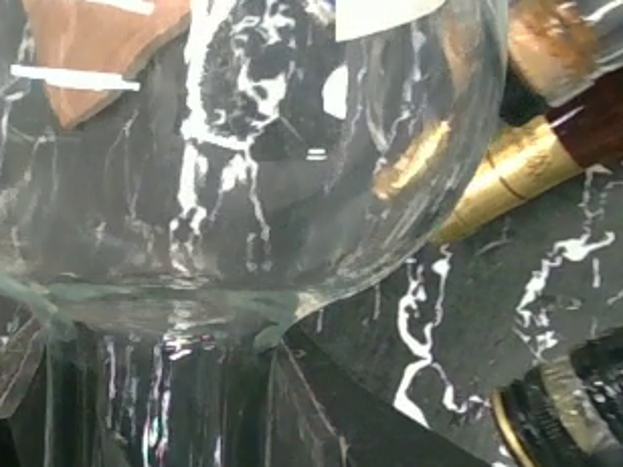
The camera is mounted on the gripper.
distance from camera to the wine bottle near (168,108) - 9.6cm.
estimated depth of point (579,449) - 22.2cm.
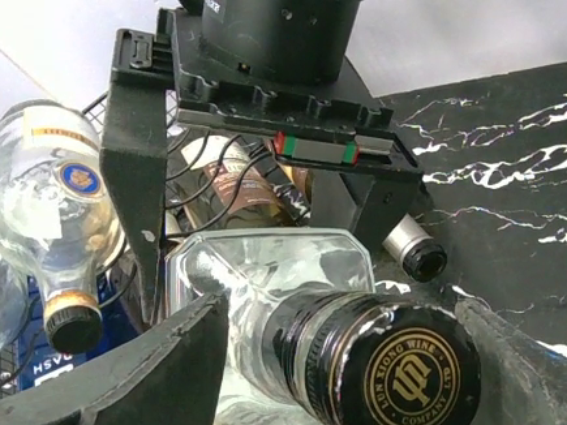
distance from camera to the black cap near (411,381) - 9.0cm.
estimated depth of point (368,386) - 8.9cm.
